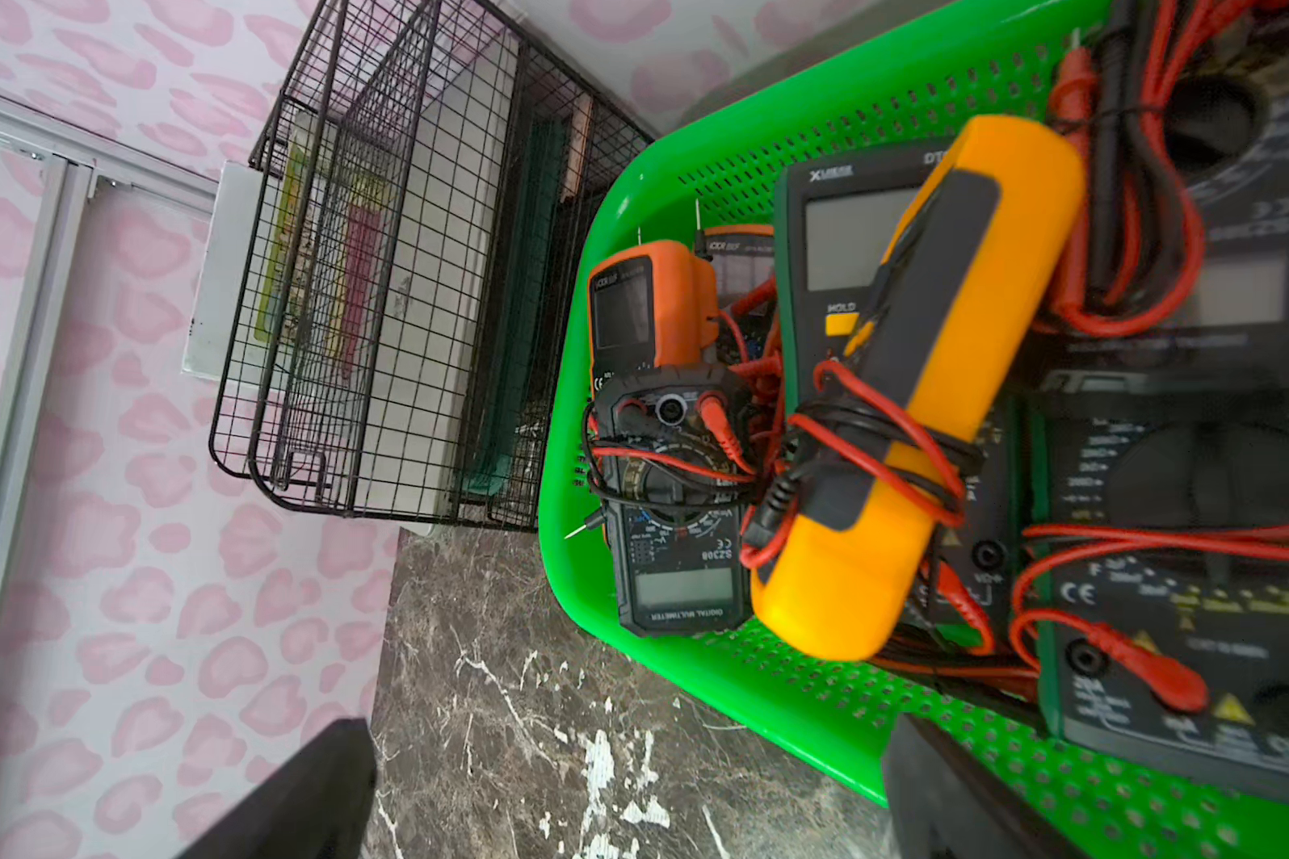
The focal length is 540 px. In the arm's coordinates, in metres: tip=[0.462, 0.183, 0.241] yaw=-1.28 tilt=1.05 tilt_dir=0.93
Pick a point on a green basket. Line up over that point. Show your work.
Green basket: pixel (1222, 855)
Spot straight below the gripper: (941, 688)
Offset right in the image ≈ 0.063 m
Offset up in the image ≈ -0.033 m
Image right, in the arm's axes = (cos(yaw), sin(yaw)) = (cos(-1.28), sin(-1.28)) = (0.287, -0.958)
Image up, in the arm's axes = (-sin(yaw), cos(yaw)) = (0.958, 0.287)
Move = offset right × image right + offset up × image up = 0.063 × (0.287, -0.958) + (-0.033) × (0.958, 0.287) = (-0.014, -0.070) m
Target = tip + move = (0.462, 0.183) + (-0.014, -0.070) = (0.448, 0.113) m
Distance to move = √((-0.014)² + (-0.070)²) = 0.071 m
Already lined up (within 0.02 m)? 0.071 ≥ 0.02, so no
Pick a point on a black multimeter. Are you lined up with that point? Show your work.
Black multimeter: pixel (845, 192)
Spot straight below the gripper: (941, 688)
Offset right in the image ≈ 0.002 m
Offset up in the image ≈ 0.183 m
Image right, in the arm's axes = (cos(yaw), sin(yaw)) = (cos(-1.28), sin(-1.28)) = (0.287, -0.958)
Image up, in the arm's axes = (-sin(yaw), cos(yaw)) = (0.958, 0.287)
Move = offset right × image right + offset up × image up = 0.002 × (0.287, -0.958) + 0.183 × (0.958, 0.287) = (0.176, 0.051) m
Target = tip + move = (0.462, 0.183) + (0.176, 0.051) = (0.638, 0.234) m
Distance to move = √(0.176² + 0.051²) = 0.183 m
Lined up (within 0.02 m)? 0.183 ≥ 0.02, so no
